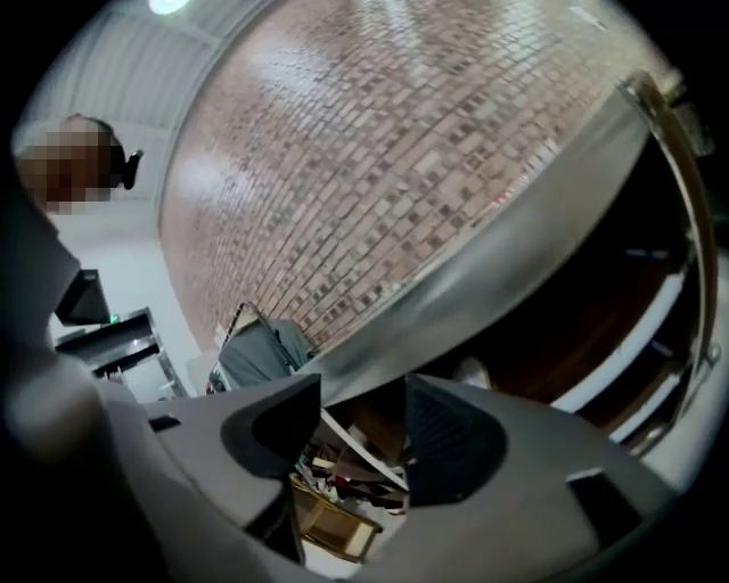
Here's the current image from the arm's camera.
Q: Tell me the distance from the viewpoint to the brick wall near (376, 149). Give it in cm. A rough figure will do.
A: 61 cm
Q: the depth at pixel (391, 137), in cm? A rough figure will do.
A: 57 cm
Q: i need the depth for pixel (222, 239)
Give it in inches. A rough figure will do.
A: 44 in
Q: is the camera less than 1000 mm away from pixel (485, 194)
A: Yep
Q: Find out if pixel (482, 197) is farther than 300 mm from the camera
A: Yep
